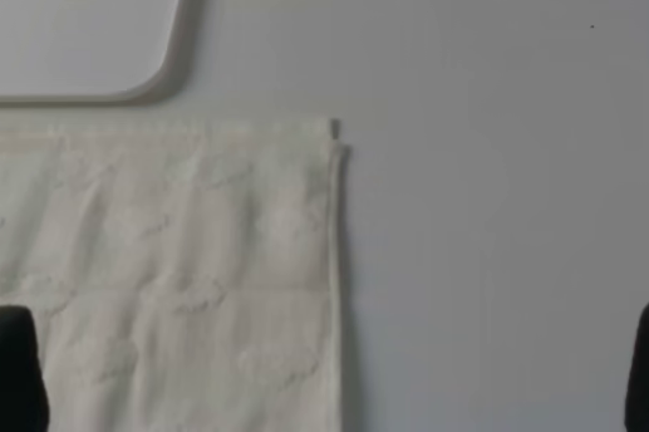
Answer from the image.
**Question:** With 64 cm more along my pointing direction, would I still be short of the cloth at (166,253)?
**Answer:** no

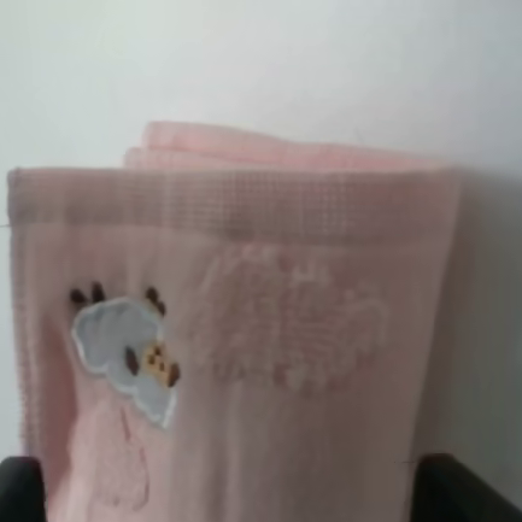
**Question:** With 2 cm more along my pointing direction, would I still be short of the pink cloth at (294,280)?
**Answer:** yes

